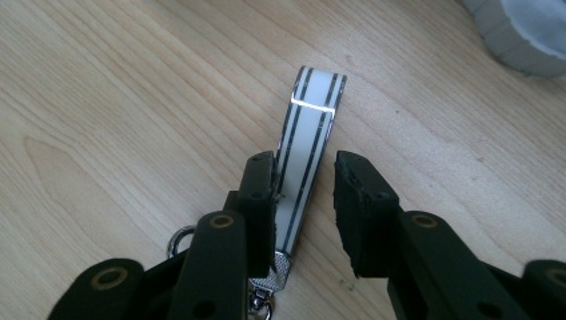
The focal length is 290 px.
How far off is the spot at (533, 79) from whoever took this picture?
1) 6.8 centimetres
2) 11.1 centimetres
2)
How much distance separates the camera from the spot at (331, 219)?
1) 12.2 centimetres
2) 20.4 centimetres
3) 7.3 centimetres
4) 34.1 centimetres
1)
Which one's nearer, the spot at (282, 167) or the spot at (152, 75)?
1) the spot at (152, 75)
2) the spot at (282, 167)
2)
